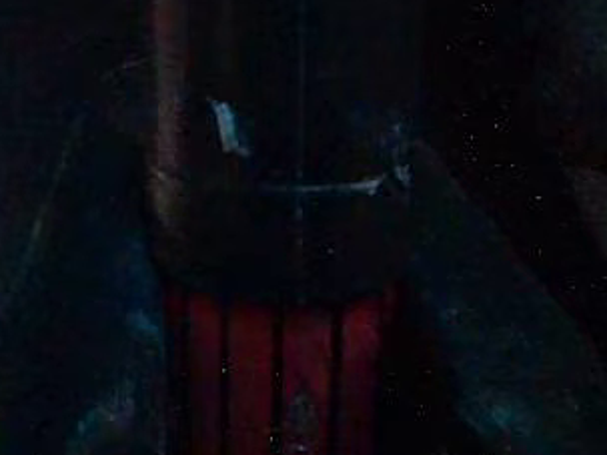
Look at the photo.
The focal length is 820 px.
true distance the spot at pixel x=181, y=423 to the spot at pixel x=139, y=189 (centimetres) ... 2.0
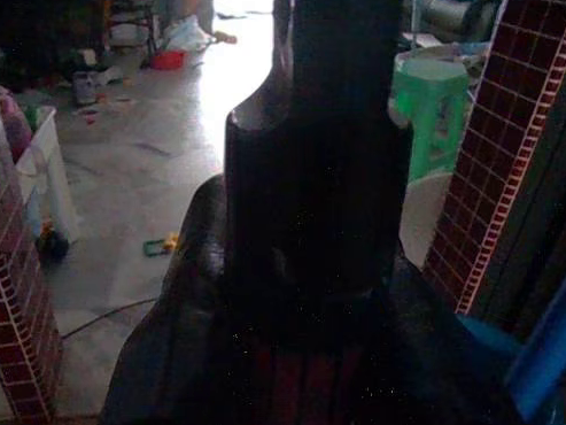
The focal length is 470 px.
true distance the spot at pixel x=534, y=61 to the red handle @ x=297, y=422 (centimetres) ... 86.2
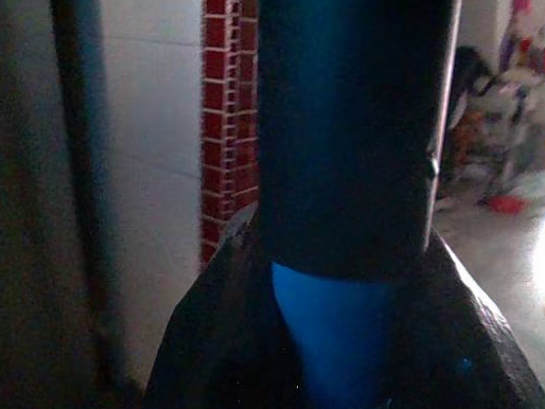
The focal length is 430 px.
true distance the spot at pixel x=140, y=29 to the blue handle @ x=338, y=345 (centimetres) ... 83.2
